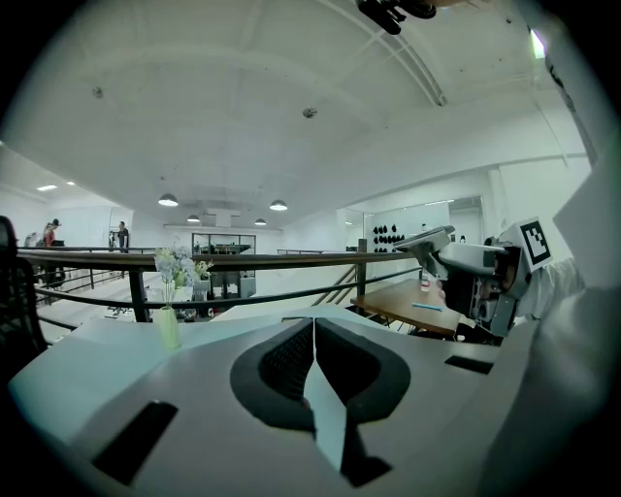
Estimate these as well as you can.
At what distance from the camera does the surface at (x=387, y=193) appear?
About 2.9 m.

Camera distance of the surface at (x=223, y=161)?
About 3.1 m.

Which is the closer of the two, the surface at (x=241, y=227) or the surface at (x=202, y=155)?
The surface at (x=202, y=155).

